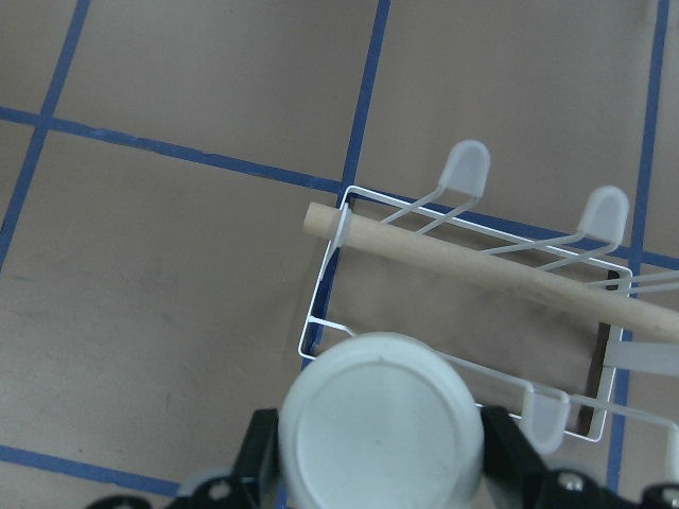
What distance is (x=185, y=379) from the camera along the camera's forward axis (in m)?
0.355

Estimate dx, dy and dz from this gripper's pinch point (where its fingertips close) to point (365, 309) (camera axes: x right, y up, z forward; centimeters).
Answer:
(0.6, 1.7, 20.9)

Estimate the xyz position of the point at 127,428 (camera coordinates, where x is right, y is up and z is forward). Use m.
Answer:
(-0.151, -0.123, 0.347)

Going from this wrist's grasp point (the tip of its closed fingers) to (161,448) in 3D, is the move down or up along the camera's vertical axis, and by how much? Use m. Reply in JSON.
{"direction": "down", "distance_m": 0.079}

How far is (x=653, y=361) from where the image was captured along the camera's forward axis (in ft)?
1.061

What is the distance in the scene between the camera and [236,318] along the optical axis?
36.3 centimetres

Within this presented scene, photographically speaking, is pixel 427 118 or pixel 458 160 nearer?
pixel 458 160

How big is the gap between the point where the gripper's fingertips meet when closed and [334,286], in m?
0.213

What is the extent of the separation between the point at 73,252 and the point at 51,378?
9.0 cm

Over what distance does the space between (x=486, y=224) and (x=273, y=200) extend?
6.56 inches

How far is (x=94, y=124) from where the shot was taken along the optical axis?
37.8cm

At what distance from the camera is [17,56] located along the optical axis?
0.383m

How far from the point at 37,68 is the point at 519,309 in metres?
0.417

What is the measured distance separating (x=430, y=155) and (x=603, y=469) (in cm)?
27.0

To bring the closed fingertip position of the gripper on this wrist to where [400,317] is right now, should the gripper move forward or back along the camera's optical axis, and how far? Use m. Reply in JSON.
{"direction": "forward", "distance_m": 0.210}

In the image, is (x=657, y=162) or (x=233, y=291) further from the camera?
(x=657, y=162)

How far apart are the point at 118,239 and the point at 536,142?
13.16 inches

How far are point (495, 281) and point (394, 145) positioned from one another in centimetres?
21.4

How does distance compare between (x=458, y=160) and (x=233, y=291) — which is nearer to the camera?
(x=458, y=160)

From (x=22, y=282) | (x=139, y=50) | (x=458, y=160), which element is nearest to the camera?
(x=458, y=160)

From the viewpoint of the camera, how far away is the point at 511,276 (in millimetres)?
200

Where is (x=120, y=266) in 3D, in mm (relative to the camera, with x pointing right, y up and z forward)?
(-163, -9, 364)

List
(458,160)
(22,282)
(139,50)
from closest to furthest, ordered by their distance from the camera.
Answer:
(458,160)
(22,282)
(139,50)

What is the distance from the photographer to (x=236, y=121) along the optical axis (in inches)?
15.19

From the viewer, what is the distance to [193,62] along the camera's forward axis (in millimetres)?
391

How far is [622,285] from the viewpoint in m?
0.380

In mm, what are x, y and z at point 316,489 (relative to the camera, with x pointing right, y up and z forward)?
(-7, -65, 137)
